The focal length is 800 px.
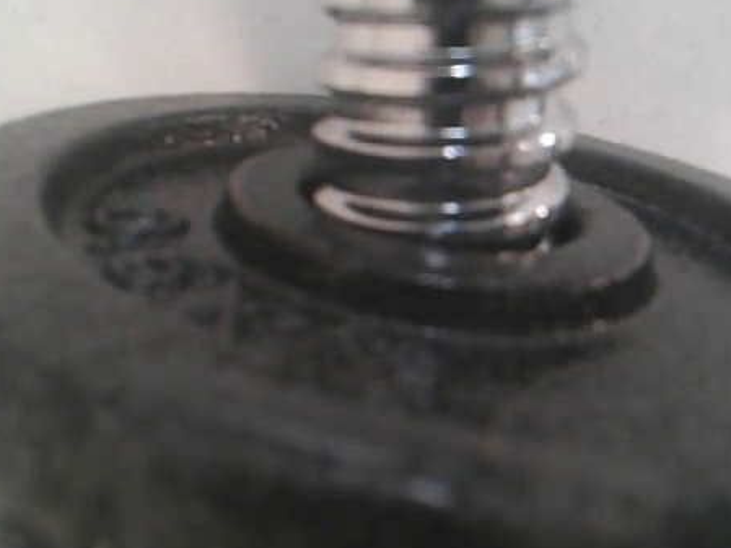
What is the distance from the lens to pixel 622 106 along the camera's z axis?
12.5 centimetres

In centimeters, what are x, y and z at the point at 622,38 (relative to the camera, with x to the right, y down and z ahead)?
(4.0, -3.6, 12.1)

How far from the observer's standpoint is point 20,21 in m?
0.110

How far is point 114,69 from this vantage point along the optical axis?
0.374 ft

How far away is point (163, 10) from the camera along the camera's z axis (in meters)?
0.112

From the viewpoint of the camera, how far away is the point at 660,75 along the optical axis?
4.87 inches

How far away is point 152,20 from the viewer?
0.112 m

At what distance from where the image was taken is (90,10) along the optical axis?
11.1 centimetres

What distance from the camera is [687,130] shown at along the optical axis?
0.420 ft

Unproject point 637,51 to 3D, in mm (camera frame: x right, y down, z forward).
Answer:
(42, -35, 122)

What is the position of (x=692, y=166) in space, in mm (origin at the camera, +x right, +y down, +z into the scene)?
(52, -17, 125)

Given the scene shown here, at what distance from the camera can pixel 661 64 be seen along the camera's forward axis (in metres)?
0.123
